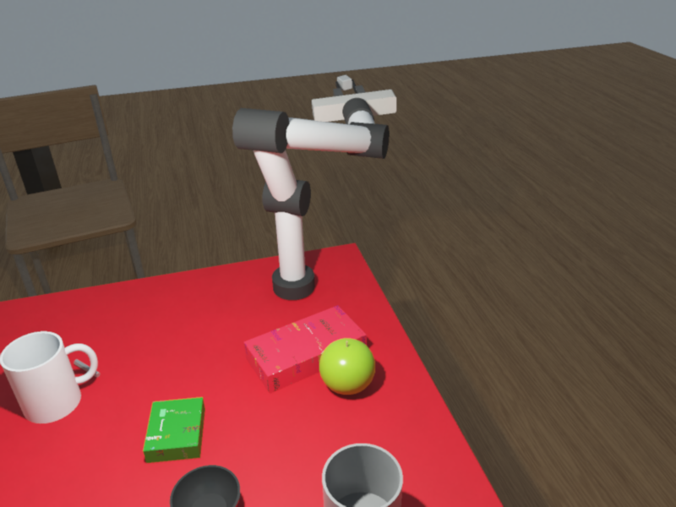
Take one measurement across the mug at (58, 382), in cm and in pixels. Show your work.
Real size: about 12.6 cm
Endpoints: (36, 332), (71, 410)
Apparent size = sqrt((71 - 36)^2 + (410 - 332)^2) = 85 px
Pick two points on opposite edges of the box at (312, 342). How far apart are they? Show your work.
Real size: about 17.8 cm
Endpoints: (253, 369), (355, 324)
Apparent size = sqrt((355 - 253)^2 + (369 - 324)^2) = 111 px
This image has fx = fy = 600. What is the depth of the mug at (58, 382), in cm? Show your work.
Distance from the camera = focal length * real size / apparent size = 600 * 12.6 / 85 = 88.9 cm
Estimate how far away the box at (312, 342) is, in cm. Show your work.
Distance from the camera = focal length * real size / apparent size = 600 * 17.8 / 111 = 96.2 cm
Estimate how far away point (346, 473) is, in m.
0.732
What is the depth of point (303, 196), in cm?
100.1
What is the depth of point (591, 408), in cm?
200.9
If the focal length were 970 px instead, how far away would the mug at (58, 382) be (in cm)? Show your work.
Distance from the camera = focal length * real size / apparent size = 970 * 12.6 / 85 = 143.8 cm
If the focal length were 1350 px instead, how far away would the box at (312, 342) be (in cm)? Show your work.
Distance from the camera = focal length * real size / apparent size = 1350 * 17.8 / 111 = 216.5 cm
